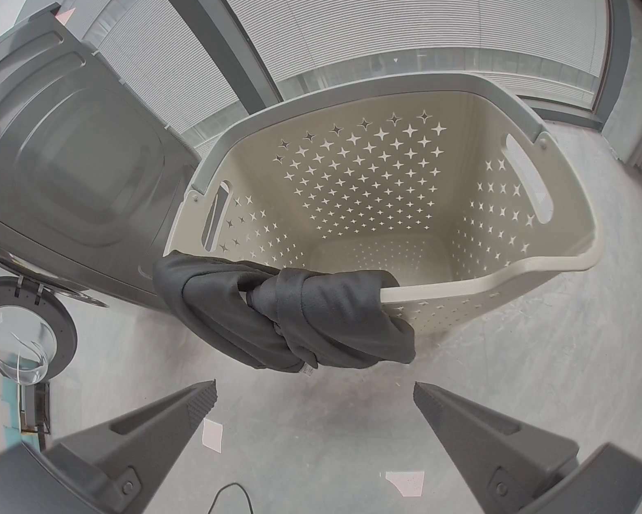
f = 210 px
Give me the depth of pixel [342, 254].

roughly 52 cm

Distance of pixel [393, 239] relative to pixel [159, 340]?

roughly 83 cm

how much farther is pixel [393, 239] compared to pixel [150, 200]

roughly 15 cm

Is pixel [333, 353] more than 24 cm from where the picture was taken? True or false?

false

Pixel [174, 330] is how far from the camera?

roughly 60 cm

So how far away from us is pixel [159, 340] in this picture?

roughly 60 cm

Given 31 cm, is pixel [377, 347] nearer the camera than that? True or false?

true

